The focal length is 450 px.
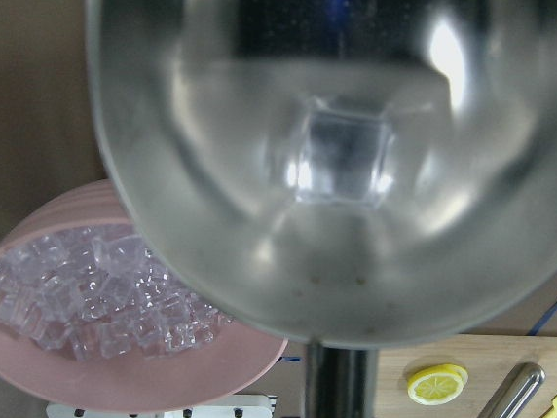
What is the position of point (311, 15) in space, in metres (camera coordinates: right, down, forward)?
(0.008, -0.046, 0.107)

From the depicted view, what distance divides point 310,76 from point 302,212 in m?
0.04

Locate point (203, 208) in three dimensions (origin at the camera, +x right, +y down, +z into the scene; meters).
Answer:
(-0.020, 0.000, 0.118)

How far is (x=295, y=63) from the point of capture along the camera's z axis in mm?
114

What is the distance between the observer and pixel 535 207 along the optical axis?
0.12m

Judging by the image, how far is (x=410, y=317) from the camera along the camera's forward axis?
0.11 m

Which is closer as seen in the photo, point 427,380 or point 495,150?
point 495,150

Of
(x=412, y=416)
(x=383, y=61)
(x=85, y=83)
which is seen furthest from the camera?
(x=412, y=416)

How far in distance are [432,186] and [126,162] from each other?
0.263 ft

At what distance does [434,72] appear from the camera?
0.371ft

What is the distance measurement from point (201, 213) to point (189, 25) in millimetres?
48

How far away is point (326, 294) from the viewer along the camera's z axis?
0.11 m

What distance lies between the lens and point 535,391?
0.49 m

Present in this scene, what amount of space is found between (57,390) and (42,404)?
23.1 cm

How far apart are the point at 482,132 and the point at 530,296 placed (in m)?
0.40

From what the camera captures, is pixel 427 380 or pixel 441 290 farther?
pixel 427 380

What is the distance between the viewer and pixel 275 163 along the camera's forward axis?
0.12 metres

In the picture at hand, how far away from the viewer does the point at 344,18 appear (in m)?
0.11

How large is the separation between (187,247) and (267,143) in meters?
0.03

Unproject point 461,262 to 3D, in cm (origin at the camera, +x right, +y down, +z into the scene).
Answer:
(4.8, 1.4, 11.8)

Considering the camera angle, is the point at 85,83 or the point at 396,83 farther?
the point at 85,83

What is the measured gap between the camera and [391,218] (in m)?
0.12

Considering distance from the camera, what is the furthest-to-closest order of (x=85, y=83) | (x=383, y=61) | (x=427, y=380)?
1. (x=427, y=380)
2. (x=85, y=83)
3. (x=383, y=61)
